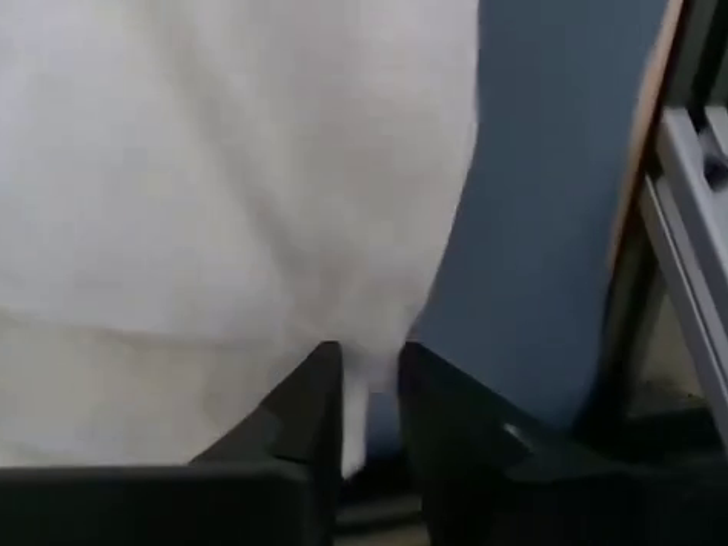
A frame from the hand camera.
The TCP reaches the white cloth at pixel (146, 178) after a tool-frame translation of 4.9 centimeters left, 3.9 centimeters up and 1.5 centimeters forward.
